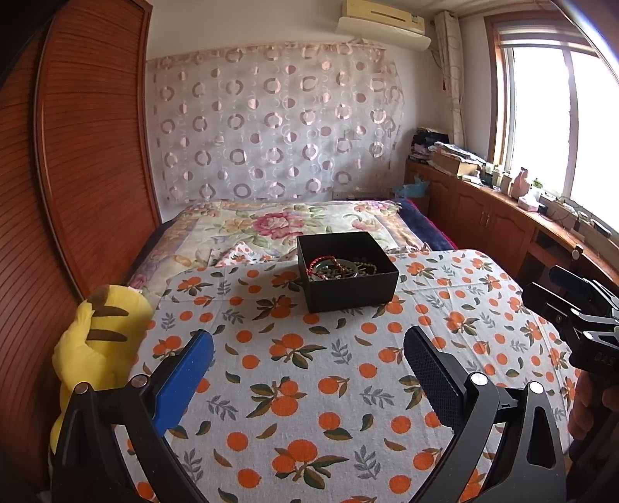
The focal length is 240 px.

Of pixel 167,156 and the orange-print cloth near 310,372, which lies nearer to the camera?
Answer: orange-print cloth near 310,372
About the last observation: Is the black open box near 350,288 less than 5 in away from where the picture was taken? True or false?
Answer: False
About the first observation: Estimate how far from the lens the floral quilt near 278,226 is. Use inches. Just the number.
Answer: 46.7
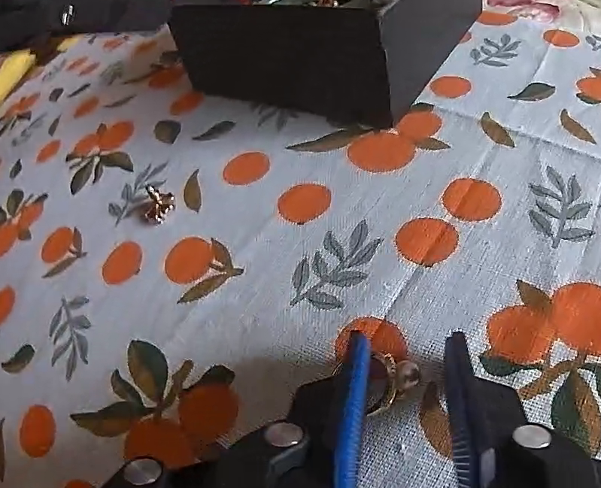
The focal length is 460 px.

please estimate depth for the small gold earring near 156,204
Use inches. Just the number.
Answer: 7.5
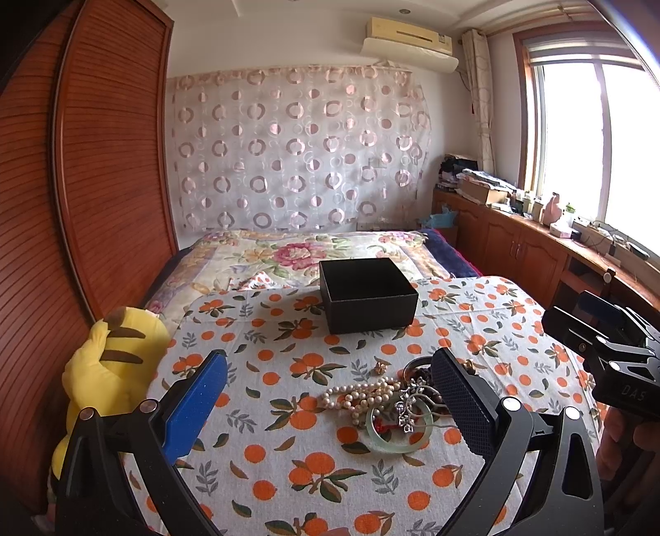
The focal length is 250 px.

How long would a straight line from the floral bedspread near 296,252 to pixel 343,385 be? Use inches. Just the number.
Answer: 41.5
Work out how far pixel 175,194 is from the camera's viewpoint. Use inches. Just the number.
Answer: 73.6
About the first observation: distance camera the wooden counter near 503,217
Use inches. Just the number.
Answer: 42.6
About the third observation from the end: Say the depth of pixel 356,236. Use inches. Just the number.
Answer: 16.0
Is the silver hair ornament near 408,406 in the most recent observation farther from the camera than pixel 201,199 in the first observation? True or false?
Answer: False
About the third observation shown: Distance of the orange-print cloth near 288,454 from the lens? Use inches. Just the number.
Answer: 7.8
